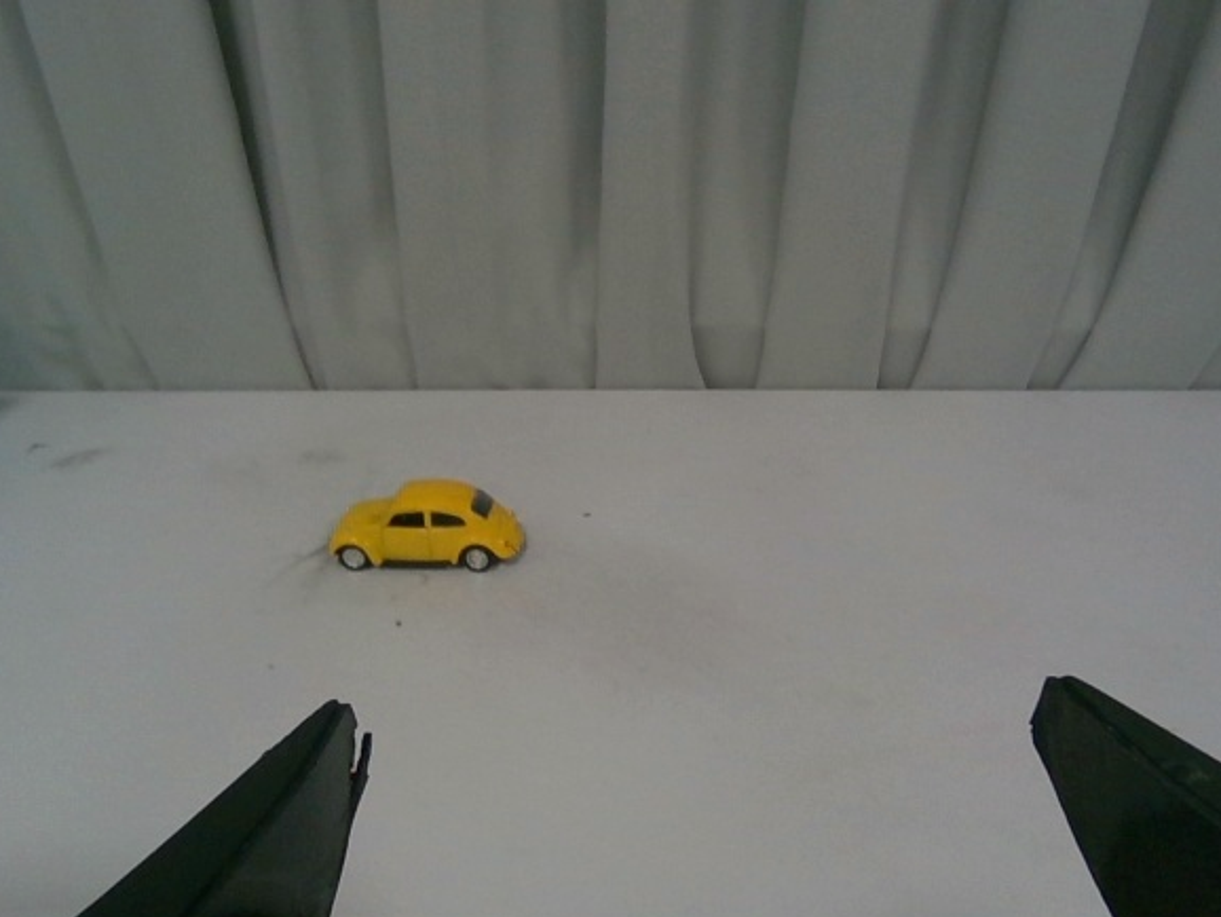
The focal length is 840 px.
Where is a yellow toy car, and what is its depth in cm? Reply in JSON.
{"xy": [436, 518], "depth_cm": 53.4}
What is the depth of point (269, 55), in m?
0.561
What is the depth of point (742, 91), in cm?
58.3
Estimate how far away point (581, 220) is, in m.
0.637
